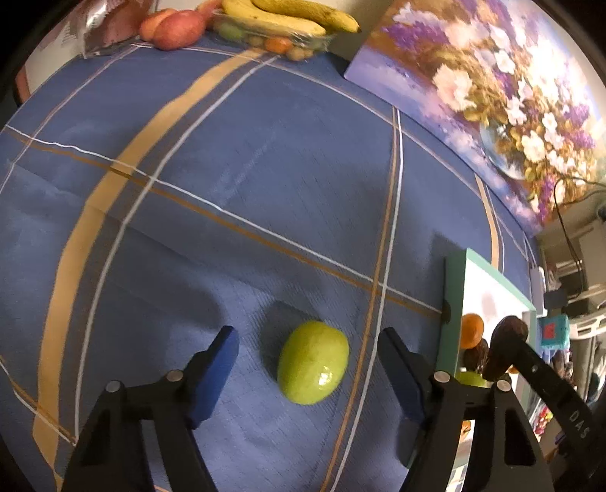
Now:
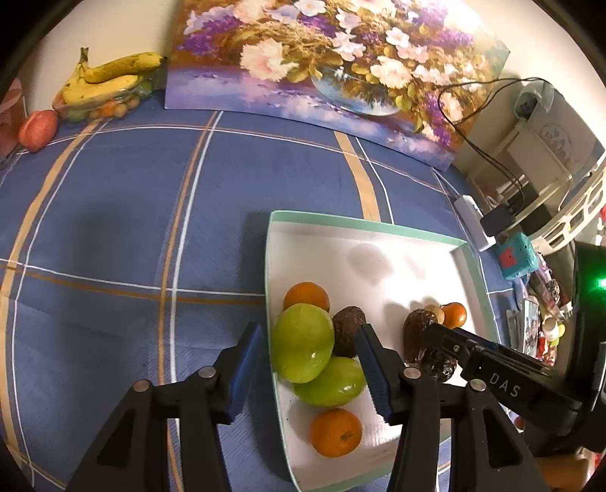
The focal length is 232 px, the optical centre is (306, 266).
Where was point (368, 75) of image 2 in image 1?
[518, 142]
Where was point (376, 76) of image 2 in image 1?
[523, 145]
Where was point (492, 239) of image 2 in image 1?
[546, 312]
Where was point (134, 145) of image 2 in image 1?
[326, 104]
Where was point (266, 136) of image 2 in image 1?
[438, 158]
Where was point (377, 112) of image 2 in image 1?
[510, 173]
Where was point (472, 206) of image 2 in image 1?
[542, 279]
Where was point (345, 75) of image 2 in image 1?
[504, 133]
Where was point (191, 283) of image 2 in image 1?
[397, 284]
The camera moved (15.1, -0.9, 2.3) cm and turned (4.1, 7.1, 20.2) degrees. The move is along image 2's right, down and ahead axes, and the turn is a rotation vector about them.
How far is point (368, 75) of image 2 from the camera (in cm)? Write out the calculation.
Same point in image 1: (518, 142)
Lens distortion: too large to triangulate
Estimated depth ≈ 27.0 cm
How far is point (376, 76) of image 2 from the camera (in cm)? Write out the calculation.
Same point in image 1: (523, 145)
Lens distortion: too large to triangulate
Estimated depth ≈ 27.2 cm
